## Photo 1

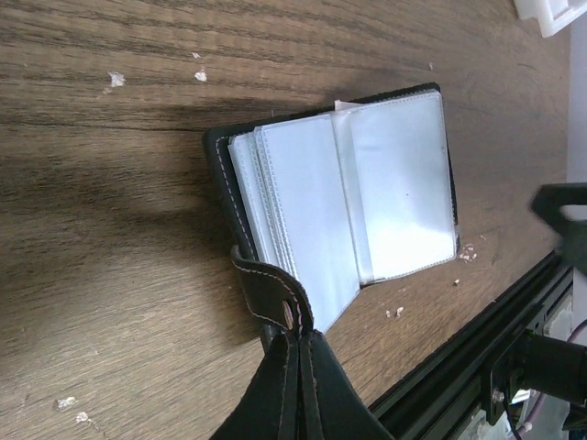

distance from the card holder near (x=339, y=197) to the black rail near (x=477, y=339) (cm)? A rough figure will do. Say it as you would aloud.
Twenty-seven centimetres
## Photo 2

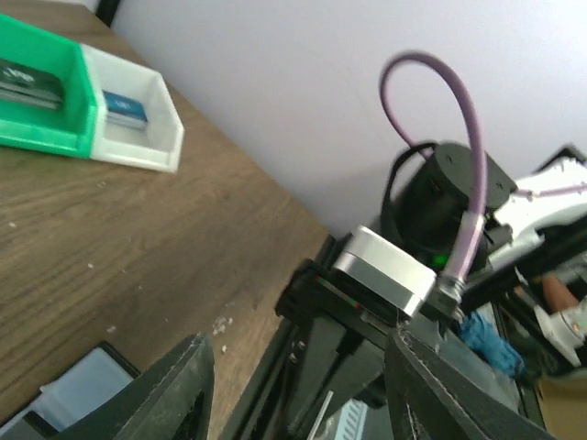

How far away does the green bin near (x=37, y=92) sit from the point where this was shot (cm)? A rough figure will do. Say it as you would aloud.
Forty-eight centimetres
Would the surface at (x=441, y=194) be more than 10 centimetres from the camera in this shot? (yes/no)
Yes
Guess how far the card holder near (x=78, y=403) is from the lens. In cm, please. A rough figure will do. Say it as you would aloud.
Thirty centimetres
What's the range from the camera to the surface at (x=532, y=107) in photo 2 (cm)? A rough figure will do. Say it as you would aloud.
Sixty-two centimetres
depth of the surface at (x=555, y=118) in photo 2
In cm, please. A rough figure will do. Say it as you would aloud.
Sixty-one centimetres
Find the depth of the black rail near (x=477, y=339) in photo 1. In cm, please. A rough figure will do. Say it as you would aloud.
Thirty-six centimetres
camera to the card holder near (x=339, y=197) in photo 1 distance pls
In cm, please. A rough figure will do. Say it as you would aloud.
Eighteen centimetres
